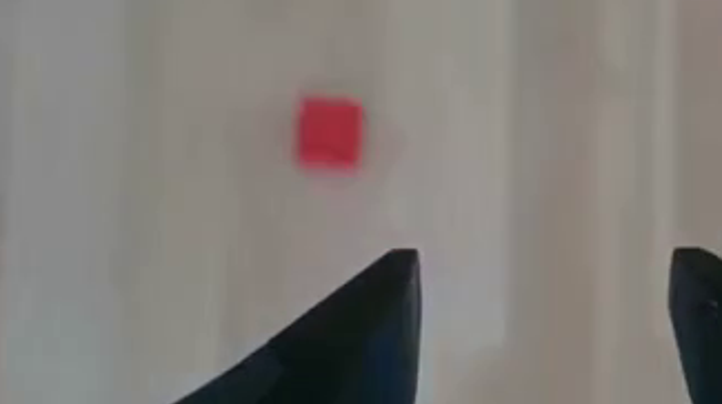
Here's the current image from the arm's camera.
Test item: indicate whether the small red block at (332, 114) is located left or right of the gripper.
left

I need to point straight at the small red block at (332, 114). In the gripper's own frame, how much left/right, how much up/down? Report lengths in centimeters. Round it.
left by 8 cm; down by 5 cm

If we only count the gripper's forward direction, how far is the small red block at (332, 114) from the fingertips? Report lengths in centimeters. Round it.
approximately 25 cm

